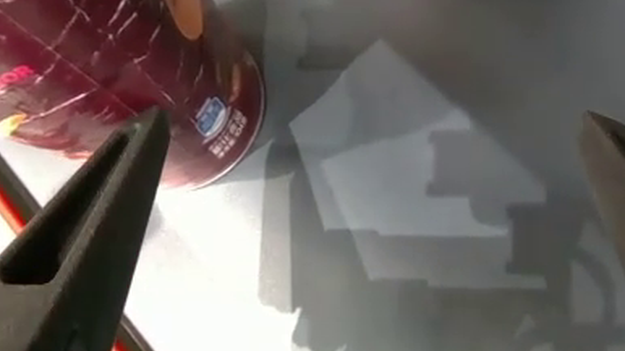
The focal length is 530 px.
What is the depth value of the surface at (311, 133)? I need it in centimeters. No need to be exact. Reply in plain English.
The estimated depth of the surface at (311, 133) from the camera is 21 centimeters.
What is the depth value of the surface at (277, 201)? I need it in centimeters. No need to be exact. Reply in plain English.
The estimated depth of the surface at (277, 201) from the camera is 21 centimeters.
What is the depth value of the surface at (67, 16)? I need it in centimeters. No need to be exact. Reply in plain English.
The estimated depth of the surface at (67, 16) from the camera is 9 centimeters.
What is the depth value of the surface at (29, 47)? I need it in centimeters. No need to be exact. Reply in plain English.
The estimated depth of the surface at (29, 47) from the camera is 9 centimeters.
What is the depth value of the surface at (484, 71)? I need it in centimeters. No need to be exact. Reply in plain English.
The estimated depth of the surface at (484, 71) from the camera is 21 centimeters.
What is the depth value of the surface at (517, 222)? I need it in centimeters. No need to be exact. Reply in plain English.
The estimated depth of the surface at (517, 222) from the camera is 20 centimeters.
